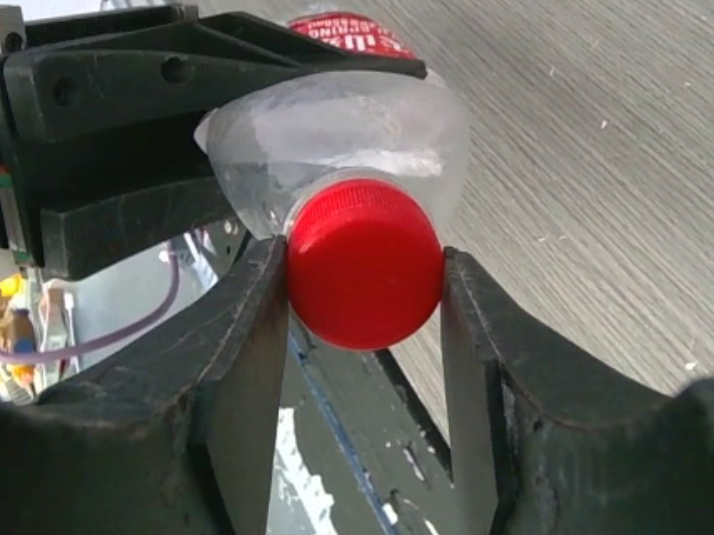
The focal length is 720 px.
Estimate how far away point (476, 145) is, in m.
0.338
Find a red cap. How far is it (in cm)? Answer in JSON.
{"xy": [362, 242], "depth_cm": 13.1}
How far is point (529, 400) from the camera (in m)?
0.068
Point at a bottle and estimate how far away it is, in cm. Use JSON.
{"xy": [337, 149], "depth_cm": 18.5}
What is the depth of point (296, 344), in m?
0.457
